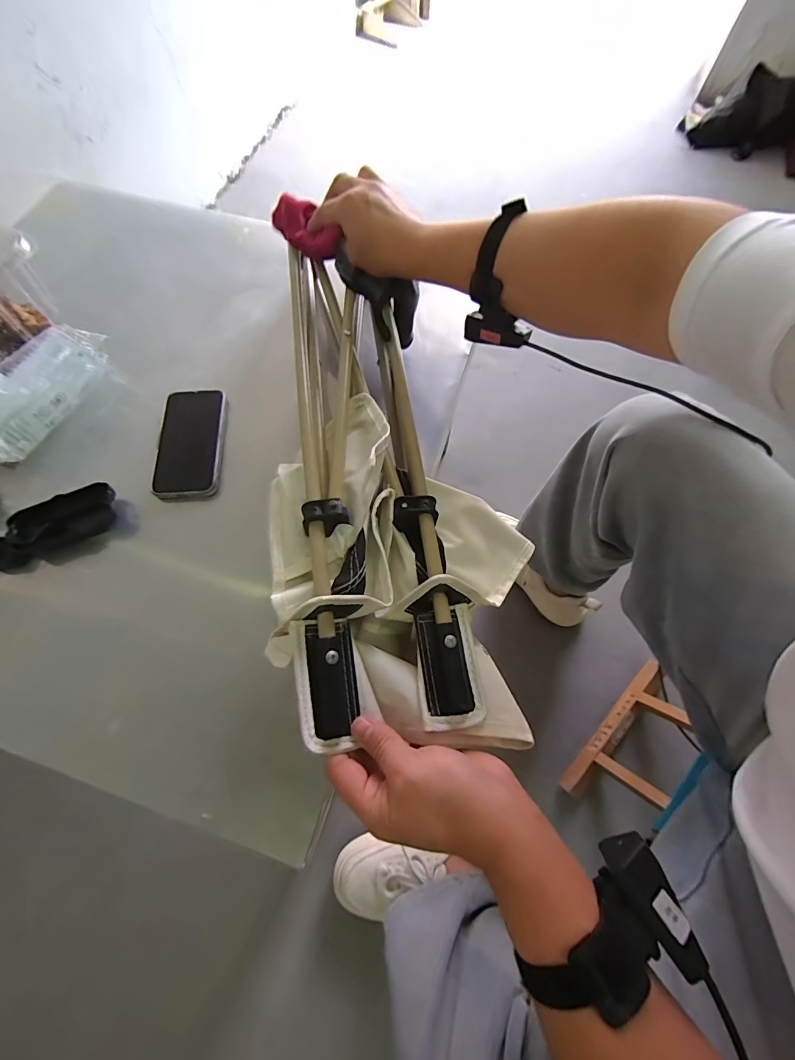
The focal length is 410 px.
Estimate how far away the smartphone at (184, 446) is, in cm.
50.4
